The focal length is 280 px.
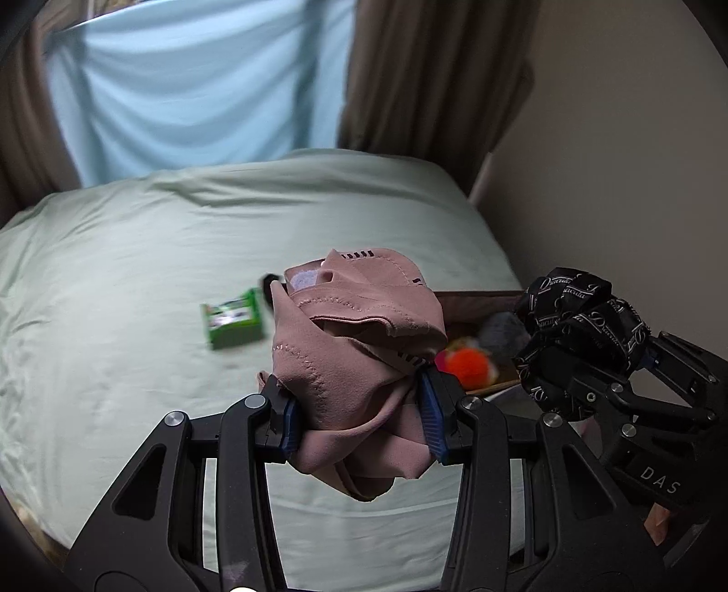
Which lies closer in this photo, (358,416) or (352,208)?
(358,416)

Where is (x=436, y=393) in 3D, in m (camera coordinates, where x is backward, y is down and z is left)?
(-0.089, 0.036, -0.025)

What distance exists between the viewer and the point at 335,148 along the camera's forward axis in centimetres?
81.6

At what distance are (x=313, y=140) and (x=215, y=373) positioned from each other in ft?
2.70

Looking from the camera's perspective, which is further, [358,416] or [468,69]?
[468,69]

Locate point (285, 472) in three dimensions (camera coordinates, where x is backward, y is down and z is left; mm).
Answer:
(-356, 282, 120)

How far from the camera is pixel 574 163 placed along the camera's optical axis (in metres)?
0.54

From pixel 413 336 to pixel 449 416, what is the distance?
0.106 ft

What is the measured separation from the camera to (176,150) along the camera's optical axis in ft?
2.42

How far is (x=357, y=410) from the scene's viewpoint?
3.46 inches

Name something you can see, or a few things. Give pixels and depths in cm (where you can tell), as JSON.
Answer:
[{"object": "pale green sheet", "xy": [137, 273], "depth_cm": 51.3}, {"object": "small green carton", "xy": [235, 319], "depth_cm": 46.9}, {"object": "bundled pink garment", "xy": [355, 333], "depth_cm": 9.7}, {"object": "orange soft toy", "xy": [469, 364]}]

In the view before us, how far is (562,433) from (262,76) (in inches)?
39.00

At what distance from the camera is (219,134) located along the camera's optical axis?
0.75 m

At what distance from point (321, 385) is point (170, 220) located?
772 millimetres

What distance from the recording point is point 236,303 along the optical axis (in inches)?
19.36

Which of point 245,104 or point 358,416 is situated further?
point 245,104

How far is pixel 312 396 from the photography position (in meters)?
0.09

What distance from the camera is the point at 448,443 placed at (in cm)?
7.0
